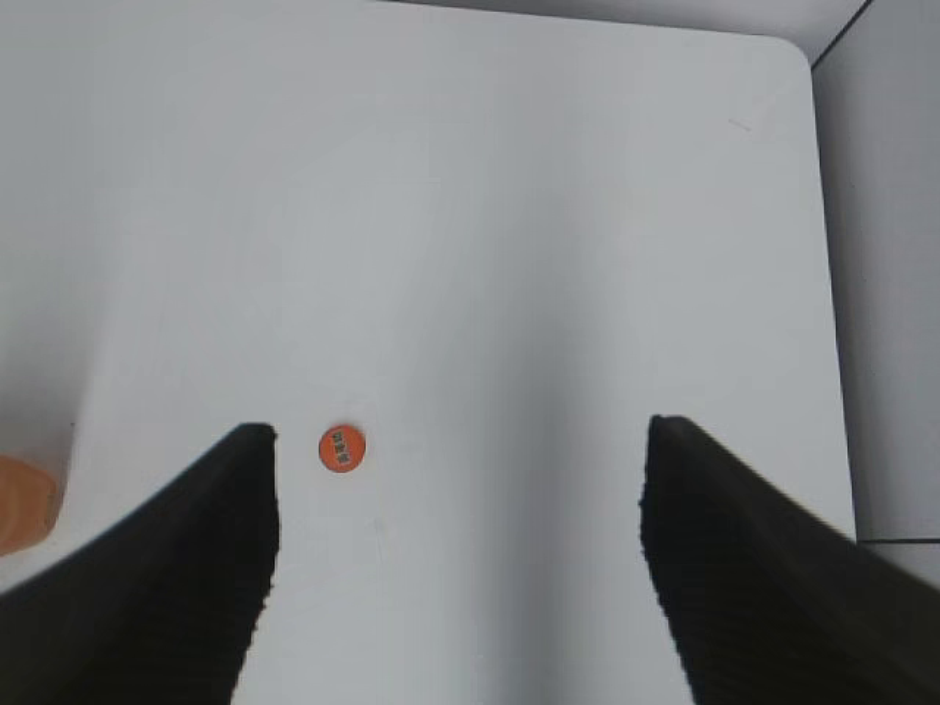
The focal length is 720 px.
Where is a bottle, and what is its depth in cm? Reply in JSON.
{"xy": [22, 507], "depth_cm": 41.8}
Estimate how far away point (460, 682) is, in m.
0.45
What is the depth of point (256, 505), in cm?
10.6
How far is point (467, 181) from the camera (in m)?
0.53
